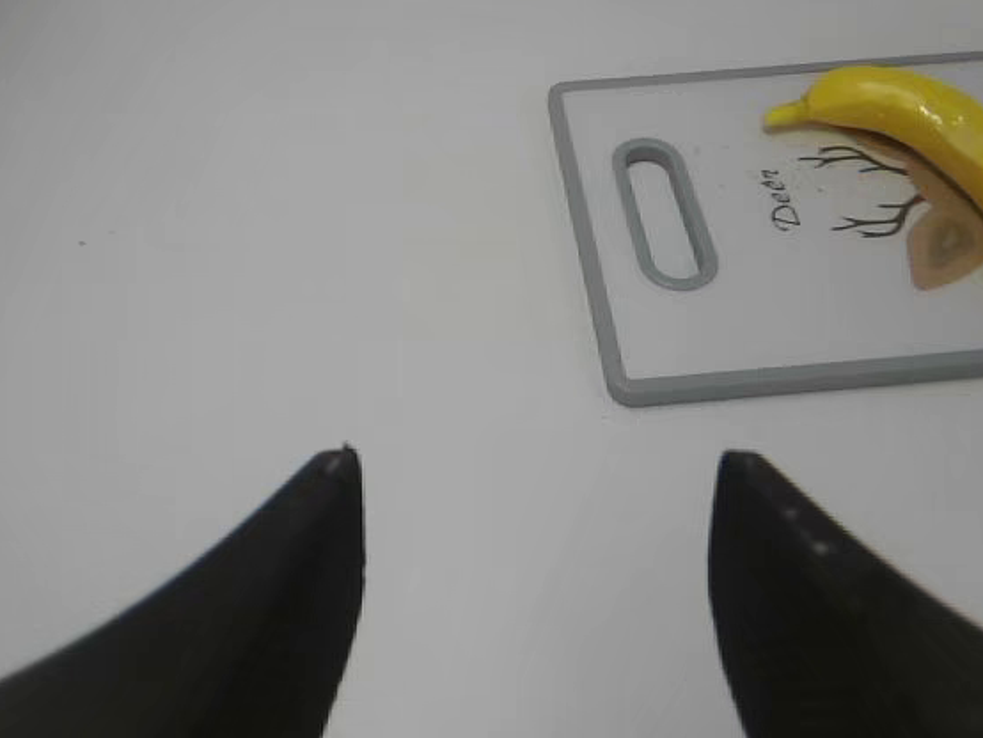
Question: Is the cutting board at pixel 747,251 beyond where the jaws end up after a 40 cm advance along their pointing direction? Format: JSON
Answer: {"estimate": false}

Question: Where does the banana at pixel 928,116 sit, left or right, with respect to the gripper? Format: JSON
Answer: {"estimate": "right"}

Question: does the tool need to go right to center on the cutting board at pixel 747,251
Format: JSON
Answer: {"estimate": true}

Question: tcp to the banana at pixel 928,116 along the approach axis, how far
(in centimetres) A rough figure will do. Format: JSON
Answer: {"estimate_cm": 37}

